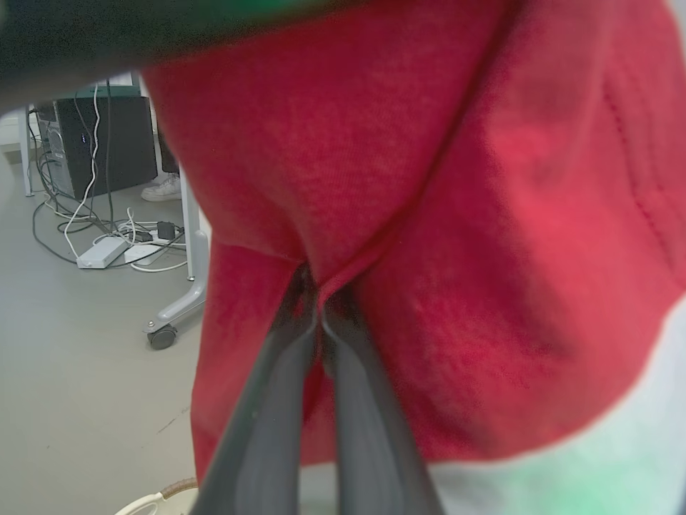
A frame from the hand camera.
Q: How far away does the computer tower located at 128,143 sit from the point where this was shot?
A: Around 1735 mm.
Q: what's the real distance the computer tower located at 128,143 to the spot at 13,390
A: Around 1445 mm.
Q: closest to cam between the spot at 84,223 and the spot at 163,372?
A: The spot at 163,372.
Q: From the camera, how far is the spot at 47,361?
A: Around 743 mm.
